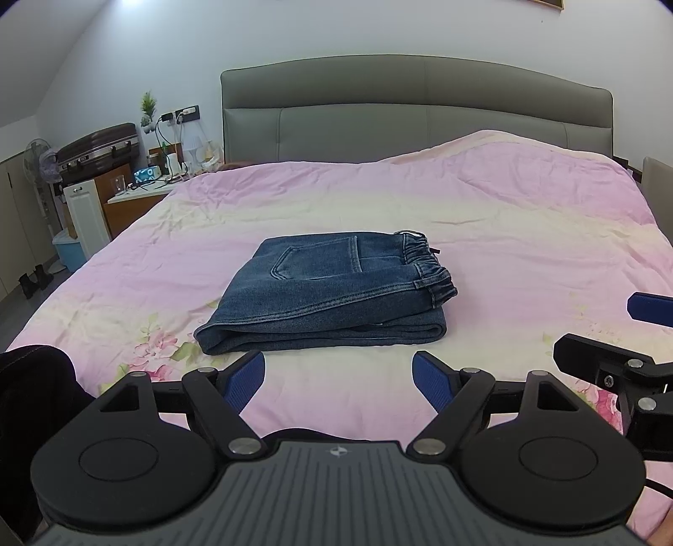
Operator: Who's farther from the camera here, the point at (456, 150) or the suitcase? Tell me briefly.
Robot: The suitcase lies farther out.
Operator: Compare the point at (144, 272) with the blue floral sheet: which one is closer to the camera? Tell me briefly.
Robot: I don't see the blue floral sheet anywhere in the frame.
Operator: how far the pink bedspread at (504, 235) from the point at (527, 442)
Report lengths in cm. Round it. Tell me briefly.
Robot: I get 63 cm.
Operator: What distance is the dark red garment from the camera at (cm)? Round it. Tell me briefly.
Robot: I'd need a view that shows the dark red garment, and this one doesn't.
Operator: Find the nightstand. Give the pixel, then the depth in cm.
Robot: (139, 198), 126 cm
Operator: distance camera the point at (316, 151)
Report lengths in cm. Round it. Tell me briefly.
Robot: Depth: 119 cm.
